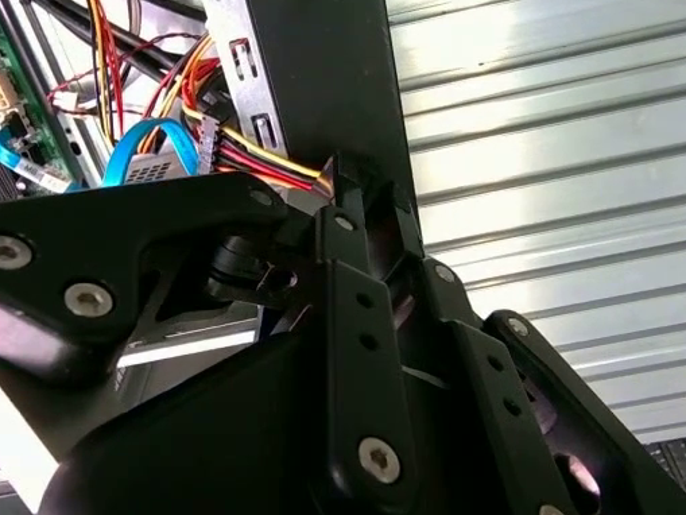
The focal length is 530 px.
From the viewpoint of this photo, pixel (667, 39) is 32.2 centimeters away.
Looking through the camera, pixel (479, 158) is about 35.5 centimeters away.
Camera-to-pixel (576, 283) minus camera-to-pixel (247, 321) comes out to 19.4 centimeters.
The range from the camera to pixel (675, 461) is 55.1 centimeters.
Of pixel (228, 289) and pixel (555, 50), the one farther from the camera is pixel (555, 50).
